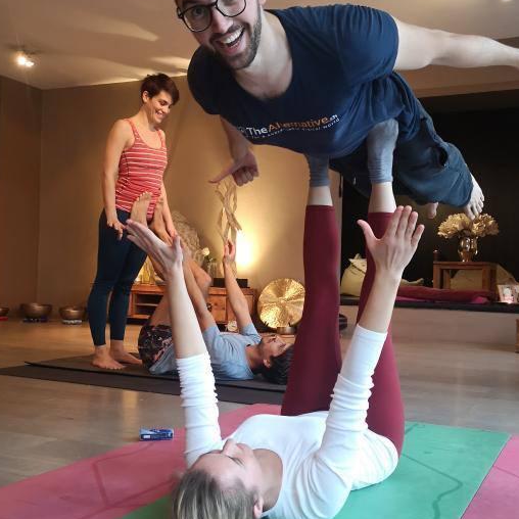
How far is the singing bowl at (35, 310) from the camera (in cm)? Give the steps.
Edges: (20, 311), (51, 311)
True size: about 33.6 cm
Size in pixels = 51 - 20 = 31 px
Focal length: about 720 px
Depth = focal length * true size / size in pixels = 720 * 33.6 / 31 = 780.4 cm
